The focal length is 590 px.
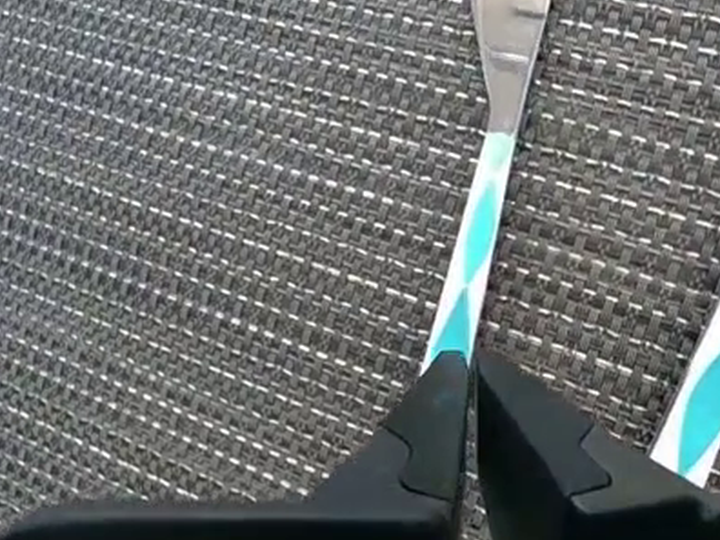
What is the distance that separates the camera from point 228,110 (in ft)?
0.541

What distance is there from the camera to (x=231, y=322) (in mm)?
165

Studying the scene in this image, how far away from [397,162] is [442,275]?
3.0 centimetres

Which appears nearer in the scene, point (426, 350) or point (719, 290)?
point (719, 290)

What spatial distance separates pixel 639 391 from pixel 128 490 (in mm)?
144

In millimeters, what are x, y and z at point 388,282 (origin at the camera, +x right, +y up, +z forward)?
(7, -3, 149)

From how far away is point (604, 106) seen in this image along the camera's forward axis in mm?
129

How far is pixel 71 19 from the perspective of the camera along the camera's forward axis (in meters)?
0.184

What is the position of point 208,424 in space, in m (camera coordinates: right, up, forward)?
(-0.041, -0.043, 0.168)

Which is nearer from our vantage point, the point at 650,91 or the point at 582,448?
the point at 582,448

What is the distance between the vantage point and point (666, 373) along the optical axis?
4.90 inches

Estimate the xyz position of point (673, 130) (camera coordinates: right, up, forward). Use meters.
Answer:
(0.069, 0.031, 0.124)

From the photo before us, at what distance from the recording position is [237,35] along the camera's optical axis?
0.164 meters

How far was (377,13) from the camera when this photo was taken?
0.149 m

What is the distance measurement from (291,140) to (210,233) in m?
0.034

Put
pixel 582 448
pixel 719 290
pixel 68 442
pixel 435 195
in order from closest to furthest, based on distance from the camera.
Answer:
pixel 582 448 → pixel 719 290 → pixel 435 195 → pixel 68 442

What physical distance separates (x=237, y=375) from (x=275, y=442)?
21 millimetres

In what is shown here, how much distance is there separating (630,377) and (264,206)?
10.1 cm

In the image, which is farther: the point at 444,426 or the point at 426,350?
the point at 426,350

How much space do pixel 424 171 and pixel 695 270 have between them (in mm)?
66

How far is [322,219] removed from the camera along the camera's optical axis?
0.509ft

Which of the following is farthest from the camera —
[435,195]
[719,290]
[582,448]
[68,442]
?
[68,442]

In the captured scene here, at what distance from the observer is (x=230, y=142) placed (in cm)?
16.5
